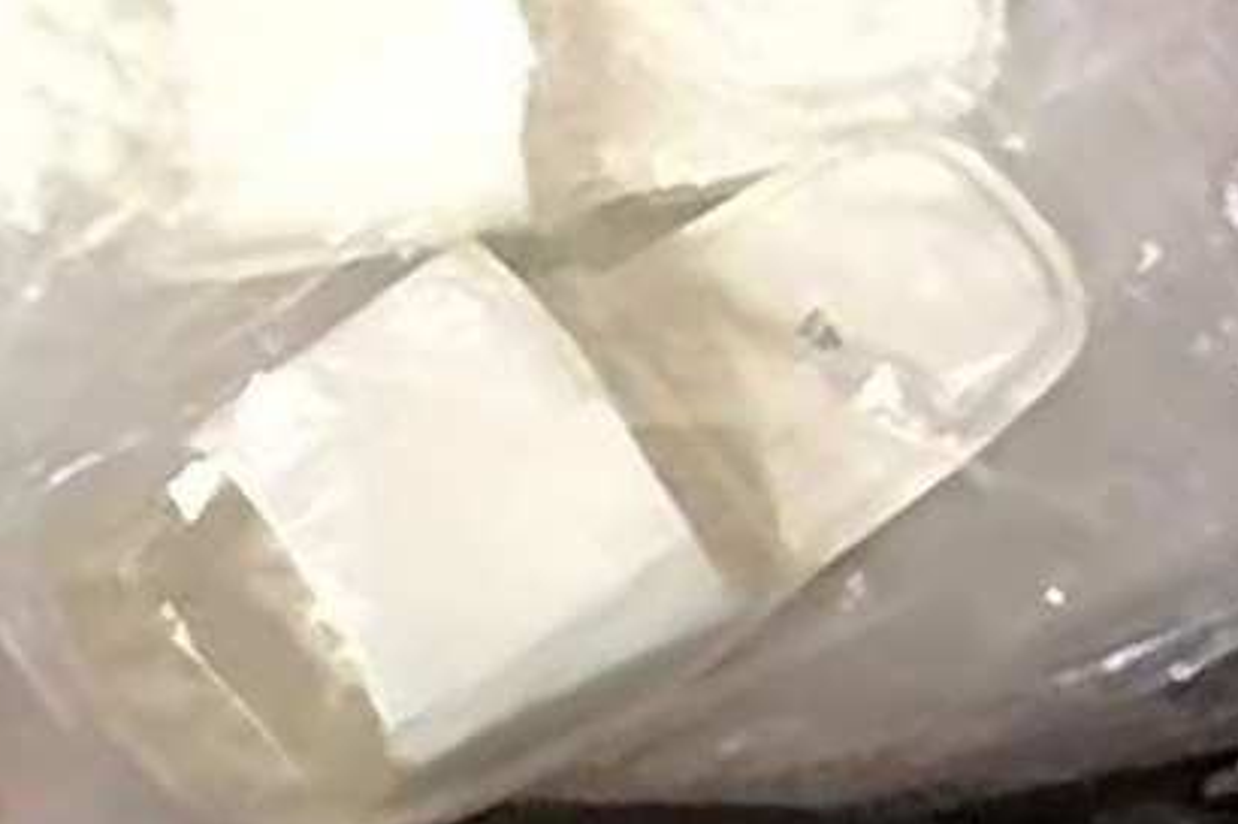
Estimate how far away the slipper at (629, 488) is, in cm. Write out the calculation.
Edges: (93, 718), (1019, 188)
Actual size parallel to the image plane ≈ 21.6 cm
Size in pixels = √((1019 − 93)² + (718 − 188)²) = 1067 px
Focal length ≈ 2330 px
Distance = focal length × actual size / size in pixels = 2330 × 21.6 / 1067 = 47.2 cm
